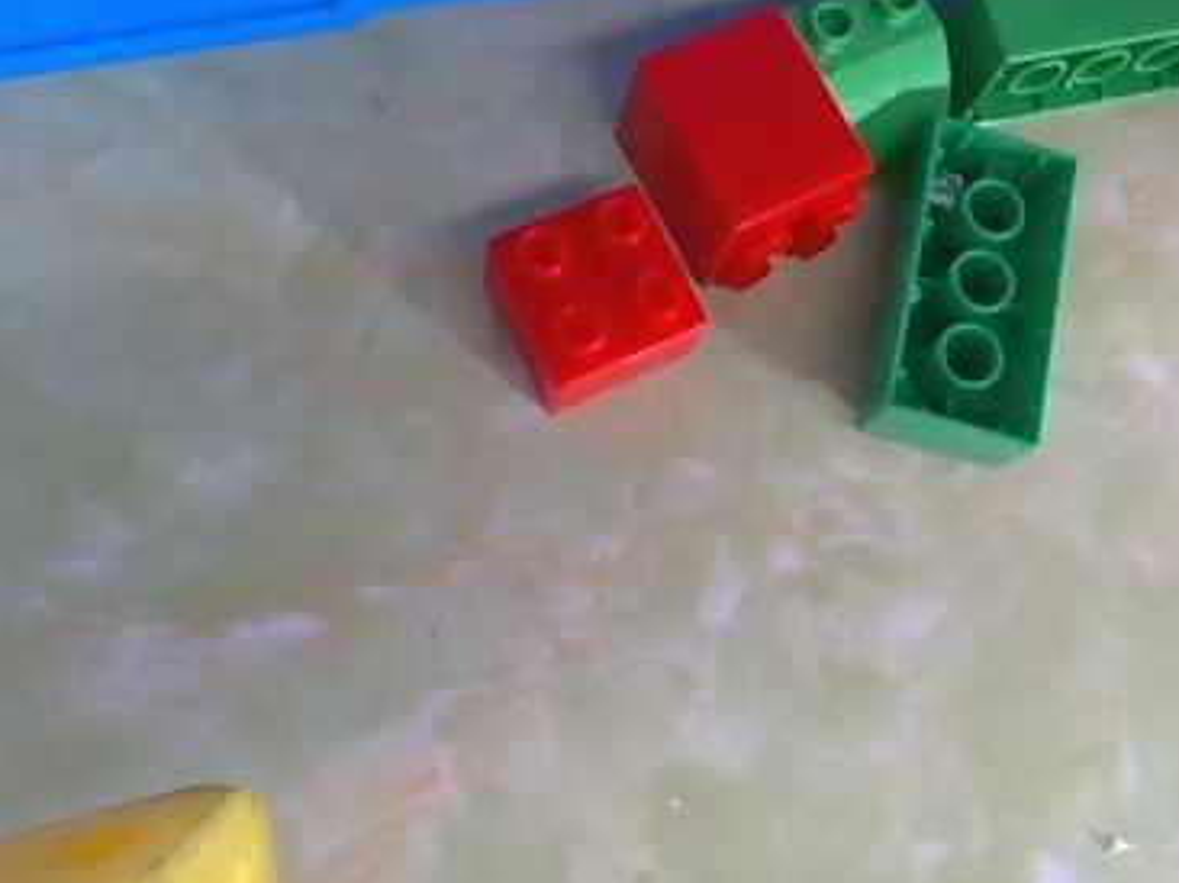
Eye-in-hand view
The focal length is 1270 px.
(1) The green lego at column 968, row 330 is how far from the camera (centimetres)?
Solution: 24.5 centimetres
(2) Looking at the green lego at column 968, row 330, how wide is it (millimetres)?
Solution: 34 millimetres
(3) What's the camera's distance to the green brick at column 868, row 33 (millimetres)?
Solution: 252 millimetres
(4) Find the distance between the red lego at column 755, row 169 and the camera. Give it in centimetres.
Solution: 23.5 centimetres
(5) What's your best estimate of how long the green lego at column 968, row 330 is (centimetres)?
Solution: 6.6 centimetres
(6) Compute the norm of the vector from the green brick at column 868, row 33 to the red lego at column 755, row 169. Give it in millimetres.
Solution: 41 millimetres
